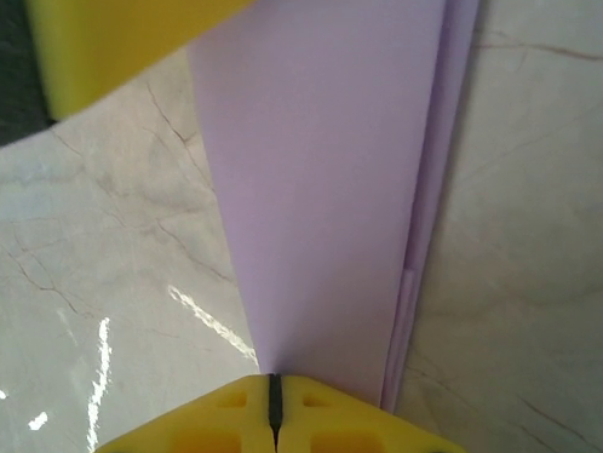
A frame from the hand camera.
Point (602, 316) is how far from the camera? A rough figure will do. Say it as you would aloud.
Six centimetres
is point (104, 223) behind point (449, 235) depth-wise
Yes
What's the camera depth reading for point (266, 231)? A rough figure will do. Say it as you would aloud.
Nine centimetres
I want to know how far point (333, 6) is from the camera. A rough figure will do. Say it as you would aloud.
Seven centimetres
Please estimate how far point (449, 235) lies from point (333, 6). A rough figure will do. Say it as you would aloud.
Four centimetres
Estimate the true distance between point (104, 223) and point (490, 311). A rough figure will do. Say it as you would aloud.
Nine centimetres
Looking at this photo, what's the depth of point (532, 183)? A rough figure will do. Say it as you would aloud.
Six centimetres
